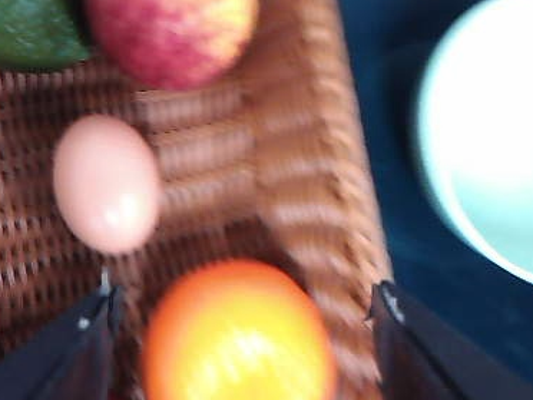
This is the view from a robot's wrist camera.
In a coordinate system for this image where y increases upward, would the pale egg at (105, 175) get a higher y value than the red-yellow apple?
no
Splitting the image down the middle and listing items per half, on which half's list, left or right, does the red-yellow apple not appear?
right
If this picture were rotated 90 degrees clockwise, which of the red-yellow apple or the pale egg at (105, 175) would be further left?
the pale egg
